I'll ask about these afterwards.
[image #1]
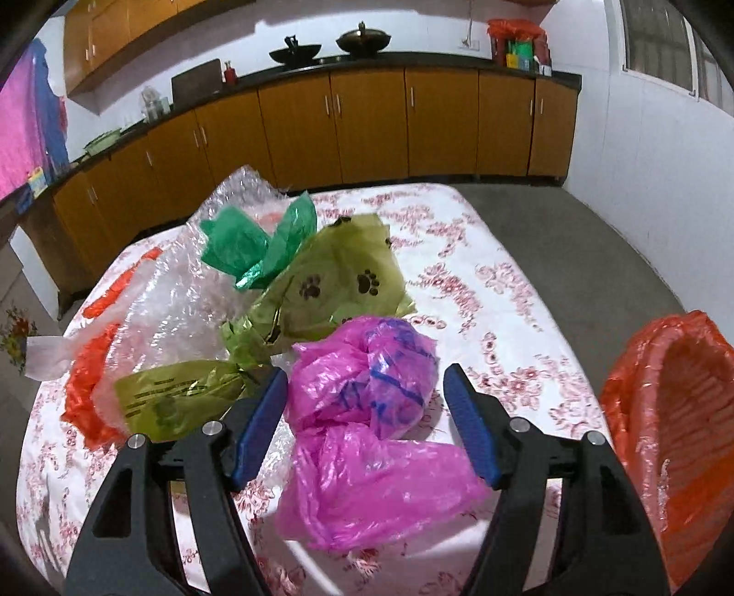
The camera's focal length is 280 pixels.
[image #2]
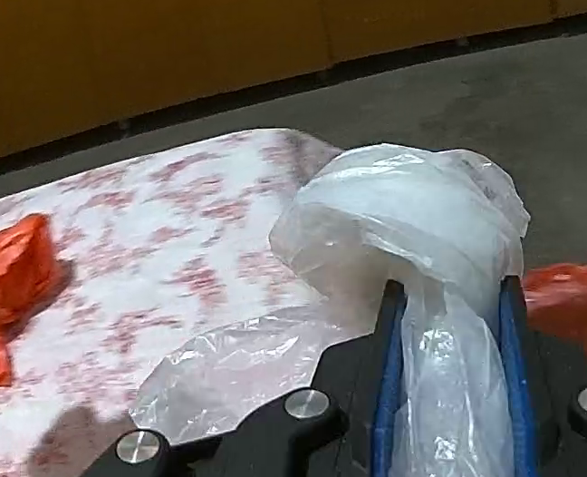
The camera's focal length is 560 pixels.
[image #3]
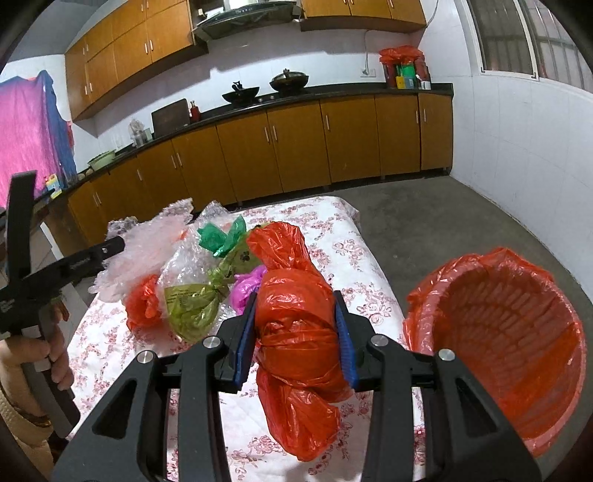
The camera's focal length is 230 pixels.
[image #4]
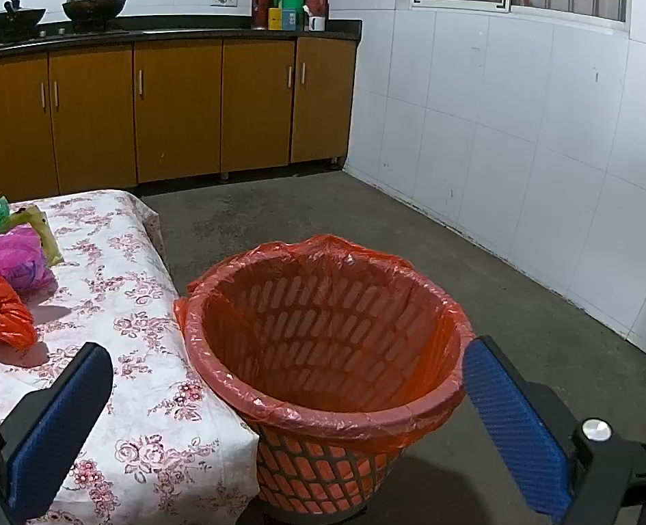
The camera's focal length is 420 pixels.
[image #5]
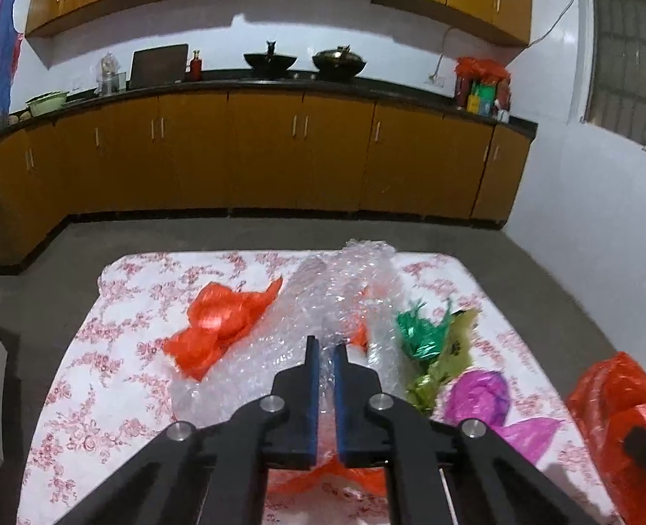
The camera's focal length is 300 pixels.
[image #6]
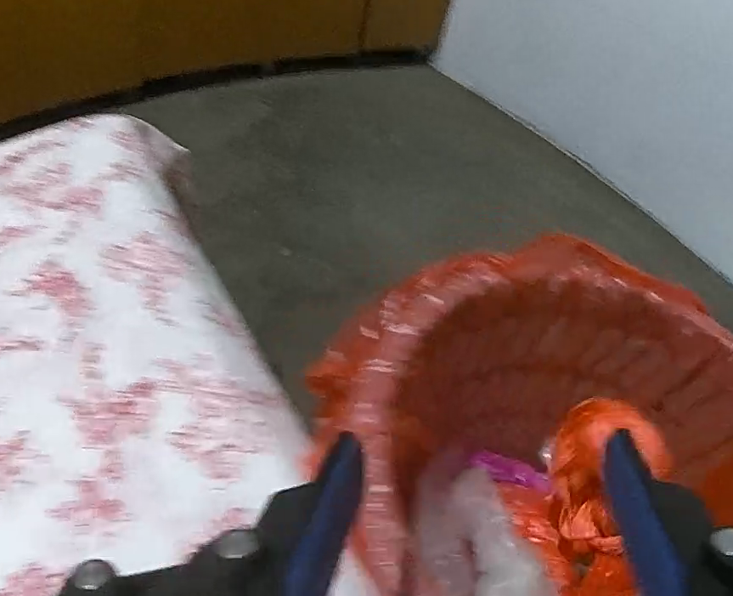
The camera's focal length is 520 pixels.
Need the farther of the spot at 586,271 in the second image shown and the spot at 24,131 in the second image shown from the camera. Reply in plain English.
My answer is the spot at 24,131 in the second image shown.

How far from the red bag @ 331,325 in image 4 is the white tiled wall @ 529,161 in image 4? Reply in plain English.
Close to 1210 millimetres.

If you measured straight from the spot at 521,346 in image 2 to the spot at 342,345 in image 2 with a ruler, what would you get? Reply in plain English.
My estimate is 31 millimetres.

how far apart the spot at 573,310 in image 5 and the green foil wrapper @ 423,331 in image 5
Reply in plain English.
About 1637 millimetres, straight-line.

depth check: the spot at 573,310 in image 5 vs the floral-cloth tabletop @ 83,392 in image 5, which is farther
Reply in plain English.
Farther: the spot at 573,310 in image 5

